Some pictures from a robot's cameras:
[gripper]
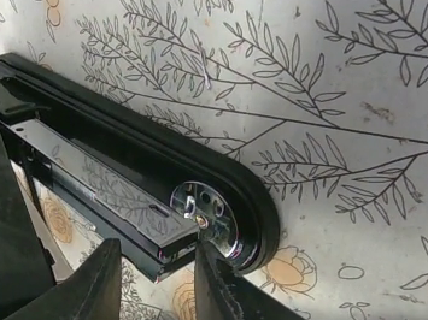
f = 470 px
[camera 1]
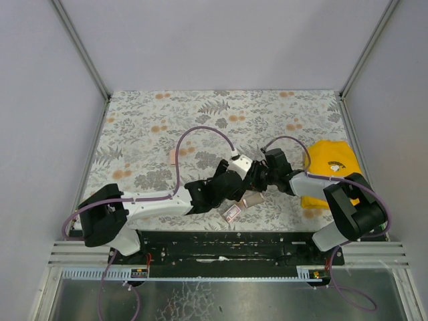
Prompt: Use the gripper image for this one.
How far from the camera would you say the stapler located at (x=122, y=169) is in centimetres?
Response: 17.5

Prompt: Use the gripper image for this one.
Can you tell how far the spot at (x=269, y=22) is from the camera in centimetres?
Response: 12.9

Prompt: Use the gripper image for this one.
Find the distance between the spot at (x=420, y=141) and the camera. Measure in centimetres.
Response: 11.5

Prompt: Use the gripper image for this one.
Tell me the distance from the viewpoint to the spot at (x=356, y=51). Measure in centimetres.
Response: 11.7

